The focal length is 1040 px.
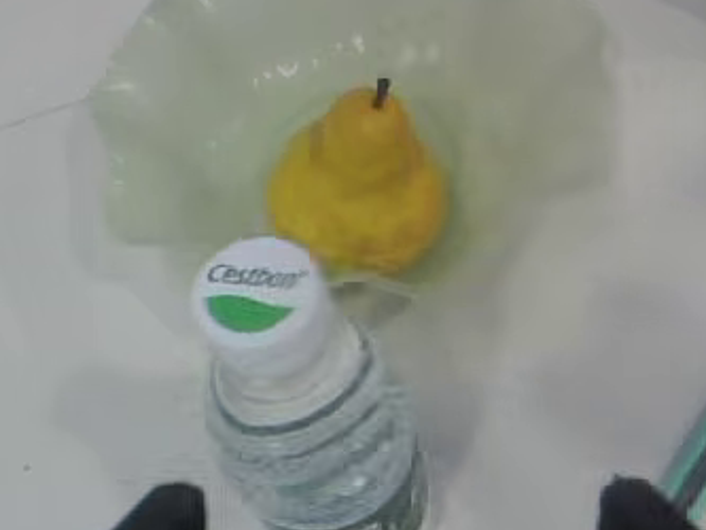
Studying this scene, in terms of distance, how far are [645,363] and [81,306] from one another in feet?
0.801

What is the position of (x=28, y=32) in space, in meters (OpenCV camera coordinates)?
(-0.172, -0.124, 0.564)

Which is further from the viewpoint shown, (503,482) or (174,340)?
(174,340)

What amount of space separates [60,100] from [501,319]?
0.257m

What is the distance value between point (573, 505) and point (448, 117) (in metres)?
0.195

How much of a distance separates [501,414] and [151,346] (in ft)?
0.501

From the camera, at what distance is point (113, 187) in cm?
43.3

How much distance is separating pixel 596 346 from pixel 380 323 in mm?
90

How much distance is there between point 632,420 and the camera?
1.315ft

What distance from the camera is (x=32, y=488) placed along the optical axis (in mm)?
423

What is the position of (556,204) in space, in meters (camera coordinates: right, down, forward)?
(0.090, -0.027, 0.458)

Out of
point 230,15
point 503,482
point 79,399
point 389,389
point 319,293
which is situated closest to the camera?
point 319,293

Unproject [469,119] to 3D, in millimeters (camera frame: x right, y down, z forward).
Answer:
(55, -68, 489)

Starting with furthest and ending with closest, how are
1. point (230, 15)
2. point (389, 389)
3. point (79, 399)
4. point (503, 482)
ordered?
1. point (230, 15)
2. point (79, 399)
3. point (503, 482)
4. point (389, 389)

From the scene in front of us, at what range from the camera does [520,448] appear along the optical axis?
402 millimetres

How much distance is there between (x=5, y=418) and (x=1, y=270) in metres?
0.076

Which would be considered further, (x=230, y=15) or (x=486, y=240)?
(x=230, y=15)

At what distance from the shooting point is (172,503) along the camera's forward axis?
111 mm

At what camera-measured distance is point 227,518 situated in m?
0.404

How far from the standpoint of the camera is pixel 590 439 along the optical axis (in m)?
0.399

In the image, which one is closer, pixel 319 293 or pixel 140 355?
pixel 319 293

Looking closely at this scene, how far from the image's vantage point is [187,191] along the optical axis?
18.31 inches

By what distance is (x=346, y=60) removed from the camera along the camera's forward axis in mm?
509
